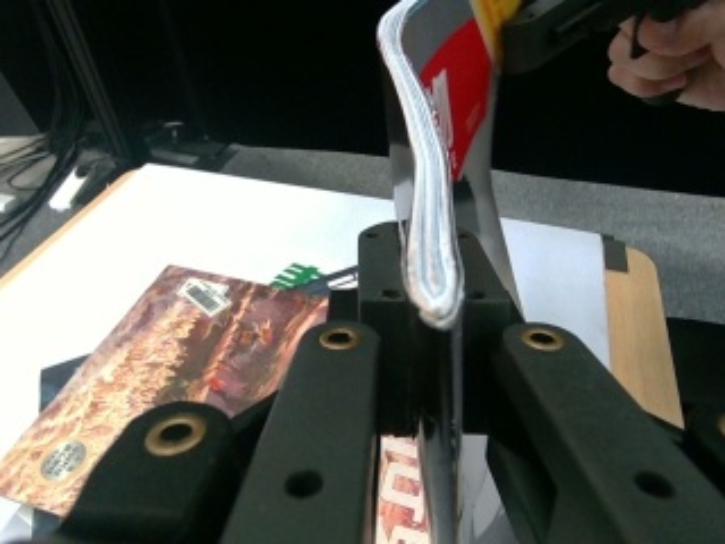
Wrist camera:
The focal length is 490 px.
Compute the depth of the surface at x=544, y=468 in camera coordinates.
Around 63 mm.

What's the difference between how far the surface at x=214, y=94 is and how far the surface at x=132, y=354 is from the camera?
Around 1164 mm.

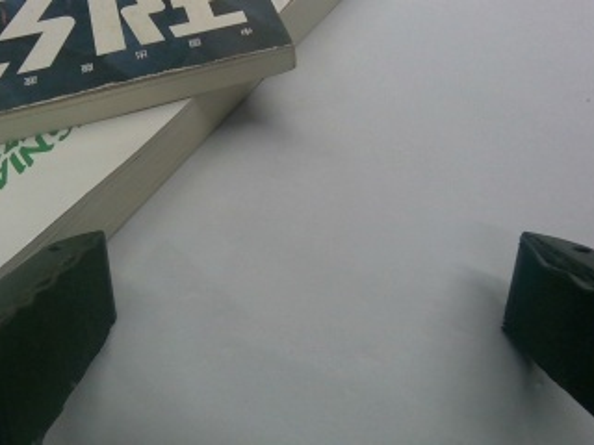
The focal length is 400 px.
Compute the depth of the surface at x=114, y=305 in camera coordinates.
Around 91 mm.

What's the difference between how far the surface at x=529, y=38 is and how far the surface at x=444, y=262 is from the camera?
Around 41 mm.

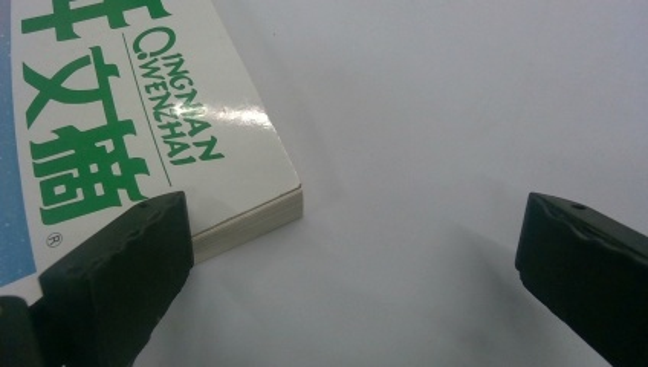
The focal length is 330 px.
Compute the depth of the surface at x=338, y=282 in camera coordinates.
Around 105 mm.

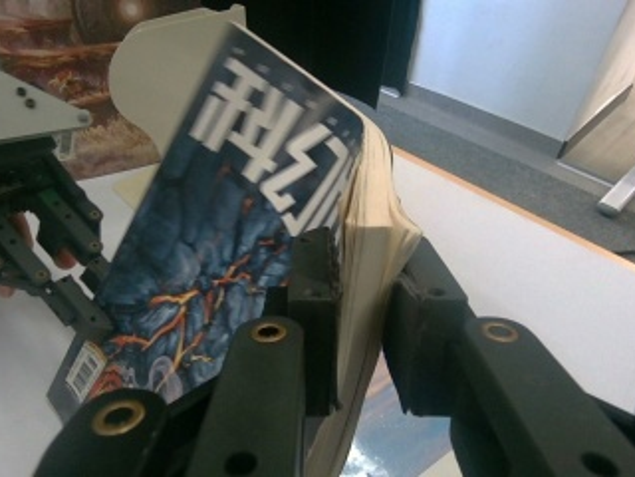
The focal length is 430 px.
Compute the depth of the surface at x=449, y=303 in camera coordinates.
Around 75 mm.

